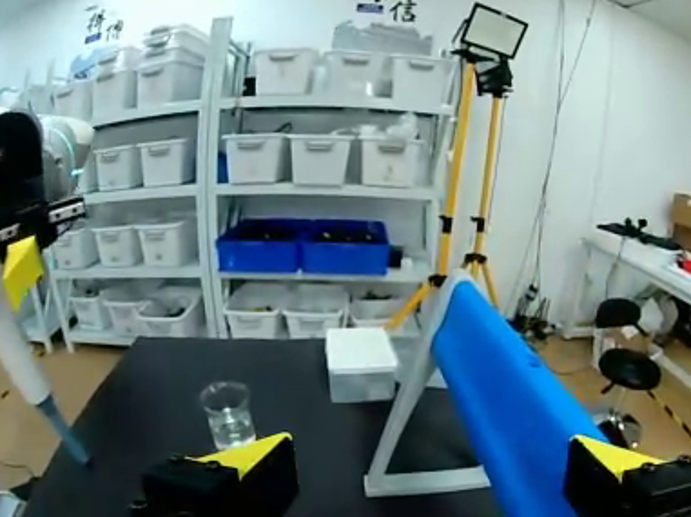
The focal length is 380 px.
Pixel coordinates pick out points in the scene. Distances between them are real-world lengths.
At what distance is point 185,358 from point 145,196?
1440 millimetres

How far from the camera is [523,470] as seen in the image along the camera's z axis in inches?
5.72

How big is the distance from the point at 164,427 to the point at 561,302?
2.791 m

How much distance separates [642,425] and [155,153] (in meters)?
2.880

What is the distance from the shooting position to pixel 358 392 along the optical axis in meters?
0.559

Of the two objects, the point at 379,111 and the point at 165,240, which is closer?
the point at 165,240

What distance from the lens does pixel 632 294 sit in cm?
241.7

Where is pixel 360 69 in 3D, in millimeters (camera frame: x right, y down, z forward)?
(26, -892, 1665)

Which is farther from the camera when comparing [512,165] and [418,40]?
[512,165]

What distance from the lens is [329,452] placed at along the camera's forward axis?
0.457 meters

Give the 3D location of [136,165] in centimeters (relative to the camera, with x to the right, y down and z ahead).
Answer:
(-117.2, -52.7, 185.3)

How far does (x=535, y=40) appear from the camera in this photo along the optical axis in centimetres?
202.8

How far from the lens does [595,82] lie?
2089 millimetres

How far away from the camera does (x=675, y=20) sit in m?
1.684

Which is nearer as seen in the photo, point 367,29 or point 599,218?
point 367,29

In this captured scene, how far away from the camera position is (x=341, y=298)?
84.57 inches

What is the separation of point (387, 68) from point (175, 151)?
110.7 cm

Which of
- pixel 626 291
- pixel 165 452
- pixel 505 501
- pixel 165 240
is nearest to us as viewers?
pixel 505 501

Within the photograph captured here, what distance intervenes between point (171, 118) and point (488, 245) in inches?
87.56

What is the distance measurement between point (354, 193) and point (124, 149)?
4.217 ft

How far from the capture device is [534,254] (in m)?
2.407

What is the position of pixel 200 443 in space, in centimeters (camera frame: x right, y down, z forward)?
(-21.5, 24.3, 46.3)

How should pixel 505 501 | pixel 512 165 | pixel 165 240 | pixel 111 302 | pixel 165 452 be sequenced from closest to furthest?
pixel 505 501 → pixel 165 452 → pixel 165 240 → pixel 111 302 → pixel 512 165
